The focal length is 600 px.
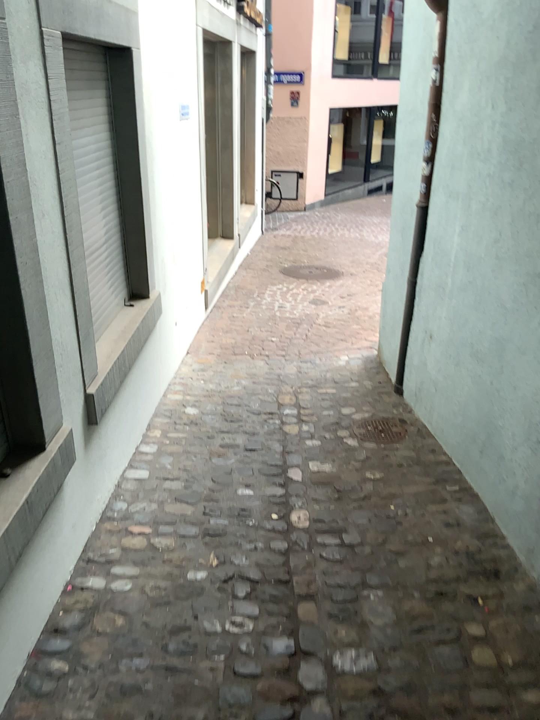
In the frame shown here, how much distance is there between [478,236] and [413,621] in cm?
153

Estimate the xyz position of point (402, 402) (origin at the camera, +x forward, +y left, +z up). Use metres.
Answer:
(3.52, -0.78, -0.29)

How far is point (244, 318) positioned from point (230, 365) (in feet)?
3.22

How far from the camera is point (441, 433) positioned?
2.96 meters

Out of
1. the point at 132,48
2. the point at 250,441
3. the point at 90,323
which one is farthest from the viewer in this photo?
the point at 250,441

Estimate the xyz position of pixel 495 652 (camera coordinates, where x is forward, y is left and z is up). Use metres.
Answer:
(1.82, -0.69, -0.92)

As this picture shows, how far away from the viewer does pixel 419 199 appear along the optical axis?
129 inches

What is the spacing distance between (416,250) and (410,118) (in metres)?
0.70

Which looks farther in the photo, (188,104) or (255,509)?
(188,104)

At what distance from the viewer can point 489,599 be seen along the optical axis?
6.67 ft

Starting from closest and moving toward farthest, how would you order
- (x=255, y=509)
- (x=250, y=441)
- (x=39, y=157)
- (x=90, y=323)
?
(x=39, y=157) < (x=90, y=323) < (x=255, y=509) < (x=250, y=441)

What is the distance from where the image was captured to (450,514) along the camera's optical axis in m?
2.45

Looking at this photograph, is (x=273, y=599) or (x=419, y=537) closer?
(x=273, y=599)

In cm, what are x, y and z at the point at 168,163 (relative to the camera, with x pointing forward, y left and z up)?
(319, 53, 101)

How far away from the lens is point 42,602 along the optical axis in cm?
185

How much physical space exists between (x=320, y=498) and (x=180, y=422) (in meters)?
0.98

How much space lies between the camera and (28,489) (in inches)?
65.7

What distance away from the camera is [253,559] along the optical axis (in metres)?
2.22

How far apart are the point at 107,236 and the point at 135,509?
1211 millimetres

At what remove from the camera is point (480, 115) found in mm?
2428

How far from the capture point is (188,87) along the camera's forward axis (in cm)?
326

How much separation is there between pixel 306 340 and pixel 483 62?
2.51 meters

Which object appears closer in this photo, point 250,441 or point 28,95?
point 28,95
